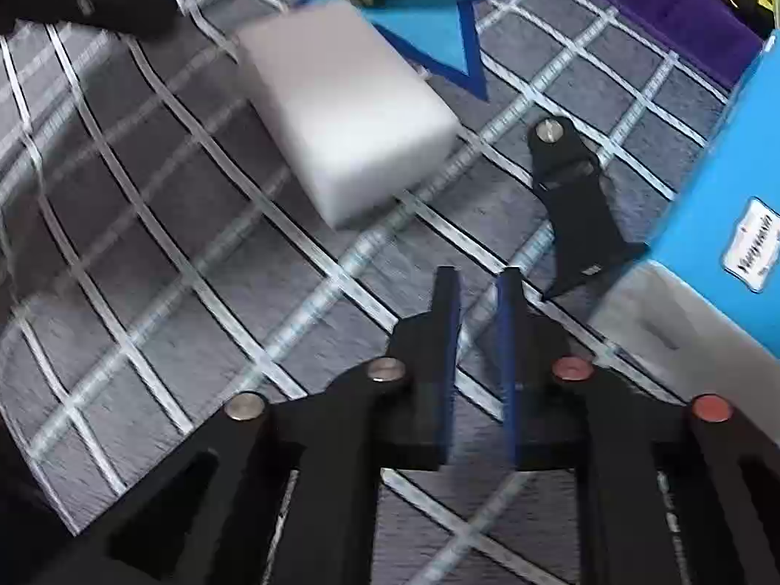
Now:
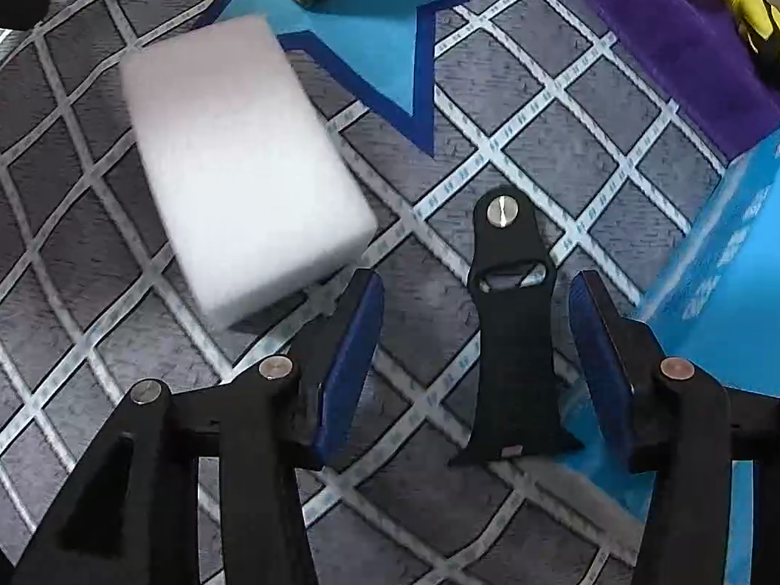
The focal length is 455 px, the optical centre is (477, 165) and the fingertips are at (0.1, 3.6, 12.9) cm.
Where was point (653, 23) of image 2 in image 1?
out of view
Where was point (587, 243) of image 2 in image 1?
[621, 154]
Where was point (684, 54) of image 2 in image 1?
[674, 9]
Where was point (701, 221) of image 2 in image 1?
[712, 135]
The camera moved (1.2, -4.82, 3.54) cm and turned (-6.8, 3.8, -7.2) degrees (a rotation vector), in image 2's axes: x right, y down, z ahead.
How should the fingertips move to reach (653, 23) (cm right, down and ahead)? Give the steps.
Match in image 1: out of view, so can't triangulate
Depth by eye ≈ 18.6 cm
Right of the camera ≈ 7.9 cm
Down from the camera ≈ -6.3 cm
Offset = (right, down, depth) - fingertips = (7.9, -6.3, 18.6) - (0.1, 3.6, 12.9) = (7.8, -9.9, 5.7) cm
Would the fingertips close on that exact spot? no
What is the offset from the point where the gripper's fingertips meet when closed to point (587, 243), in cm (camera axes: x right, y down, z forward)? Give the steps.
Match in image 1: (621, 154)
Lens distortion: small
Without the rotation = (621, 154) rotated by (6.8, -3.8, 7.2) degrees = (593, 117)
Shift in y = 117 - 243 = -126 px
Pixels from centre = 117 - 165 = -48 px
Depth = (focal length · move down - pixels from centre · move ahead) / shift = (455 · (-4.82) - (-48) · 3.54) / (-126) = (-2193.1 - (-169.92)) / (-126) = -2023.18 / (-126) = 16.1 cm
Right of the camera = (x - centre x) · depth / focal length = (587 - 477) · 16.1 / 455 = 3.9 cm
Down from the camera = (y - centre y) · depth / focal length = (243 - 165) · 16.1 / 455 = 2.8 cm
Offset = (right, down, depth) - fingertips = (3.9, 2.8, 16.1) - (0.1, 3.6, 12.9) = (3.8, -0.8, 3.2) cm
Would the fingertips close on that exact spot? no
